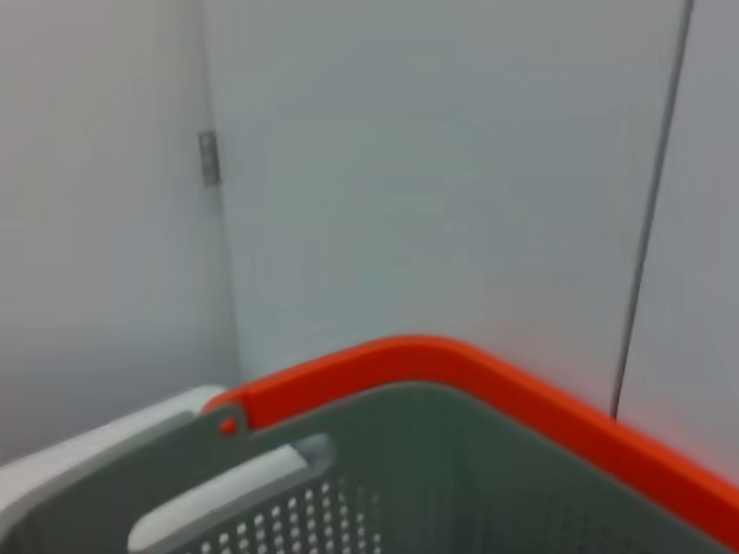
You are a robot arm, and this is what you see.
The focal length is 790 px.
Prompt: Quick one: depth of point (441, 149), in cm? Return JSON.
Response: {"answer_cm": 44}

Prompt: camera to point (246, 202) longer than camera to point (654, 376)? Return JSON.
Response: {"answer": true}

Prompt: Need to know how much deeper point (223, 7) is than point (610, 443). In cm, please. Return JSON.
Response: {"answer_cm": 26}

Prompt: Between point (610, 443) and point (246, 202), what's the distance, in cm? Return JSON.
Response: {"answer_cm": 42}

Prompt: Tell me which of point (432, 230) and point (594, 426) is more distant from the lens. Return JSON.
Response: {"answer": "point (432, 230)"}

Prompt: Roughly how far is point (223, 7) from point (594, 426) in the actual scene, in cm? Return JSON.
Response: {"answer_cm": 43}

